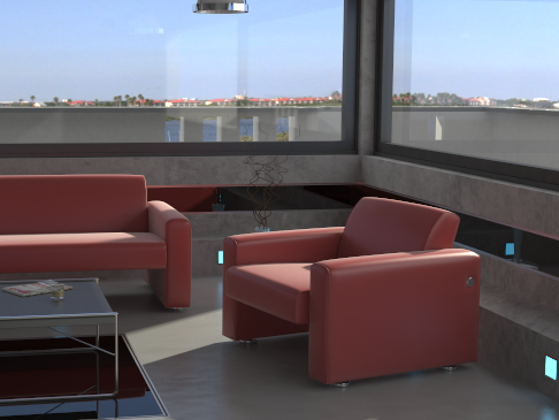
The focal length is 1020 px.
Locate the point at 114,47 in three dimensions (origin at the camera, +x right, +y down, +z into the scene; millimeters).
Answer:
(-1388, -1365, 8474)

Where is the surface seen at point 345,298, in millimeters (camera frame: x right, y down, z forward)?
(339, 459, 5357)

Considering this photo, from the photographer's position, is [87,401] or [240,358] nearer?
[87,401]

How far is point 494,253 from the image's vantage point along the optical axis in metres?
6.78

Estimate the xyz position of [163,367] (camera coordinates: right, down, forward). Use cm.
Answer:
(-65, 89, 574)

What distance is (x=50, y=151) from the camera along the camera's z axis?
837 centimetres

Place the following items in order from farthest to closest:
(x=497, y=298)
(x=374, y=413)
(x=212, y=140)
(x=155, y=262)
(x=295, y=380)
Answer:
(x=212, y=140), (x=155, y=262), (x=497, y=298), (x=295, y=380), (x=374, y=413)

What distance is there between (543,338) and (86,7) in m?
4.77

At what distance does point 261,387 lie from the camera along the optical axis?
543 centimetres

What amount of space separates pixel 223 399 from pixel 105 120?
3.93m

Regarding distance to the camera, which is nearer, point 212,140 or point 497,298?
point 497,298

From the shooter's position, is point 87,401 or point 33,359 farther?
point 33,359

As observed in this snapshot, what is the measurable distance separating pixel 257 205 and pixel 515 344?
3.51 metres

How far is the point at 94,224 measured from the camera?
24.8 feet

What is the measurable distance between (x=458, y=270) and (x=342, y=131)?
358 cm

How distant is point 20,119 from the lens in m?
8.33

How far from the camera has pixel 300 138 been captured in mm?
9031

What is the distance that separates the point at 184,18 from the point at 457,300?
13.1 ft

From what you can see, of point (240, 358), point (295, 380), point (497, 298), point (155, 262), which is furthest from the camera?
point (155, 262)

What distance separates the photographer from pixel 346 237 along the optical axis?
21.2 ft

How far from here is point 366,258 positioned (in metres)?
5.50

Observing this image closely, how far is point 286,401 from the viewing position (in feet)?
17.1

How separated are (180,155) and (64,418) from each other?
4.10m
